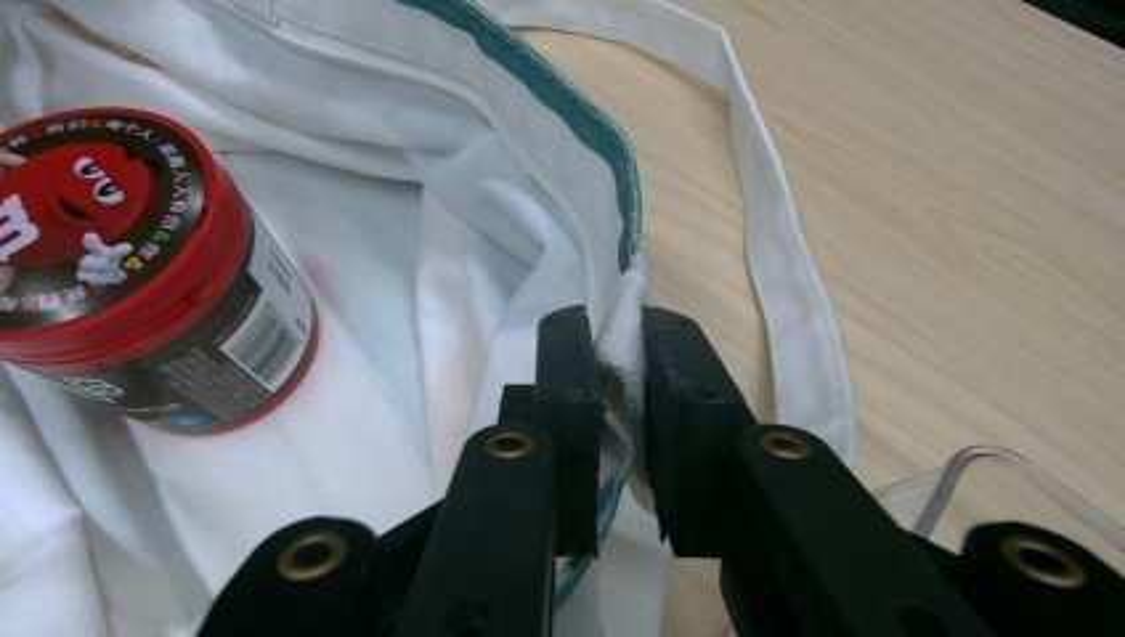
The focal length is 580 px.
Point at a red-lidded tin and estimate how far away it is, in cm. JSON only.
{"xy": [157, 314], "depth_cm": 12.5}
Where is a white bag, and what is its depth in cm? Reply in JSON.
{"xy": [431, 168], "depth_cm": 19.3}
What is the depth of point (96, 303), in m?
0.118
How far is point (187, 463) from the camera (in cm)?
17.5
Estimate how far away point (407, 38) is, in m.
0.155
